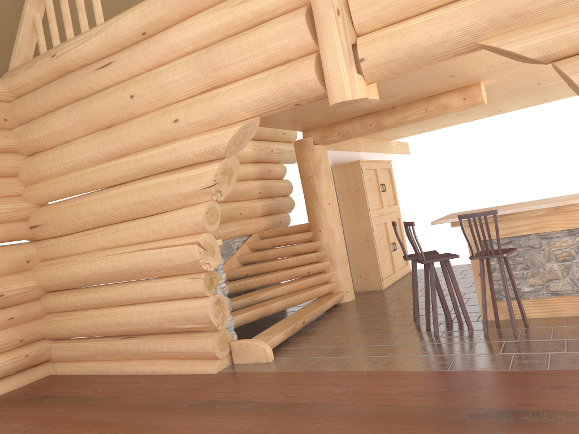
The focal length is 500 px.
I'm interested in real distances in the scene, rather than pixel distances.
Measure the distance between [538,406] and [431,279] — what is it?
227cm

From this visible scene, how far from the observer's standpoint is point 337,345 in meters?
6.02

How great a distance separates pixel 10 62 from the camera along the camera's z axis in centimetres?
733

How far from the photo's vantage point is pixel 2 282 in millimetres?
6880

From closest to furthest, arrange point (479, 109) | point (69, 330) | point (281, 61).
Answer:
1. point (281, 61)
2. point (69, 330)
3. point (479, 109)

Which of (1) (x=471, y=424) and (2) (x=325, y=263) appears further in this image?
(2) (x=325, y=263)

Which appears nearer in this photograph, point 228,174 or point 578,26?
point 578,26

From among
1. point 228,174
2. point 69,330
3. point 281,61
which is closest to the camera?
point 281,61

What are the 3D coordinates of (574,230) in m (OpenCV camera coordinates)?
(3.07, 0.14, 5.41)

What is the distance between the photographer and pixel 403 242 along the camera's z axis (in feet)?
34.7

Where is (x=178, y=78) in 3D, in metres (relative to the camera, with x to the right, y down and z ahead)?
(-1.26, -1.57, 5.70)

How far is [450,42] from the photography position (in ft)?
14.0

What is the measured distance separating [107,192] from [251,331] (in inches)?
117

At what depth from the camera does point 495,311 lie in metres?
5.57

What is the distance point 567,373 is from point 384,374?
60.4 inches

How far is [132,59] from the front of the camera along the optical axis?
20.0ft

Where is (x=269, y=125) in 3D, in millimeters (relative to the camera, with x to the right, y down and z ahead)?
(-294, -1387, 7567)

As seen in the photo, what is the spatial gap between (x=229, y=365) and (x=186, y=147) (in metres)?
2.63

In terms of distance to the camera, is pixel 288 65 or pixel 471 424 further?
pixel 288 65

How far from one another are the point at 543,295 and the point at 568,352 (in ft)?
4.29

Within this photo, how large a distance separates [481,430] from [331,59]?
3310 mm

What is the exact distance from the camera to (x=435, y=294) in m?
5.69

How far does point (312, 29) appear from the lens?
16.1 ft
